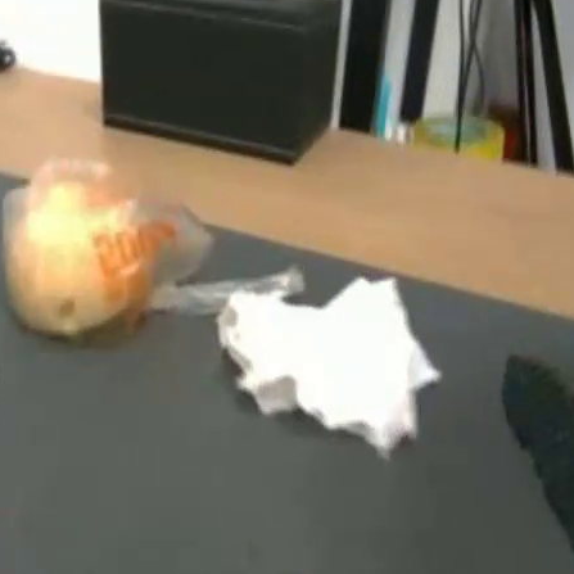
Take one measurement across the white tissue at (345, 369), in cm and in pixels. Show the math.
Real size ≈ 9.6 cm
Edges: (239, 382), (428, 360)
Apparent size = √((428 − 239)² + (382 − 360)²) = 190 px
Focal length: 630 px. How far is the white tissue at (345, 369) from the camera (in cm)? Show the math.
Depth = focal length × real size ÷ apparent size = 630 × 9.6 ÷ 190 = 31.8 cm
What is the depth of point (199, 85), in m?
0.572
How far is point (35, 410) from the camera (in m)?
0.289
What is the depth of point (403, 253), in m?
0.424
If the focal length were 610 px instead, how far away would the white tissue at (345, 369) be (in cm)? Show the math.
Depth = focal length × real size ÷ apparent size = 610 × 9.6 ÷ 190 = 30.8 cm
